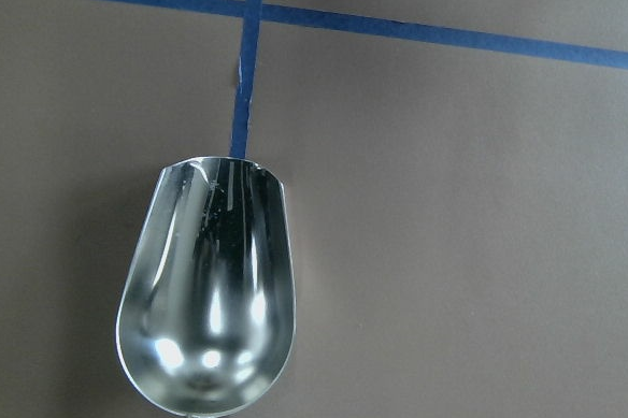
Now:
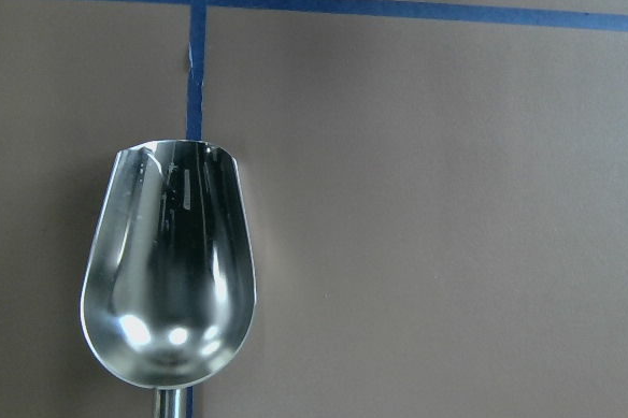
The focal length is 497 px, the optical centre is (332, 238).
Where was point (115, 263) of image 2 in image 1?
[152, 283]
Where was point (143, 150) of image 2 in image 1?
[187, 167]
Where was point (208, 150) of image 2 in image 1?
[253, 170]
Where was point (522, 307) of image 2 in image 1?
[556, 349]
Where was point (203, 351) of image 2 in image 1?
[237, 376]
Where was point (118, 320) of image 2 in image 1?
[152, 342]
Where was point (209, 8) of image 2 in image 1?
[262, 22]
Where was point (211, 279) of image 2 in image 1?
[248, 303]
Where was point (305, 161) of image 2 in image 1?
[350, 187]
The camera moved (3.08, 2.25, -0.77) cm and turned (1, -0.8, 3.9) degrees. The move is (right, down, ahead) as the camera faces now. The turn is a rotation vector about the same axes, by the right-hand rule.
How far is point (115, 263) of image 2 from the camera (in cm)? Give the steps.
In image 1: (152, 283)
Lens distortion: small
Corrected for the turn = (152, 283) rotated by (-1, 0.8, -3.9) degrees = (163, 303)
Parallax in x = 163 - 115 = 48 px
Pixels from centre = 163 - 332 = -169 px
Depth = (focal length * move right - pixels from centre * move ahead) / parallax = (497 * 3.08 - (-169) * (-0.77)) / 48 = (1530.76 - 130.13) / 48 = 1400.63 / 48 = 29.2 cm
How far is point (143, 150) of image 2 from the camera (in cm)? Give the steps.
In image 1: (187, 167)
Lens distortion: small
Corrected for the turn = (187, 167) rotated by (-1, 0.8, -3.9) degrees = (191, 186)
Parallax in x = 191 - 143 = 48 px
Pixels from centre = 191 - 332 = -141 px
Depth = (focal length * move right - pixels from centre * move ahead) / parallax = (497 * 3.08 - (-141) * (-0.77)) / 48 = (1530.76 - 108.57) / 48 = 1422.19 / 48 = 29.6 cm
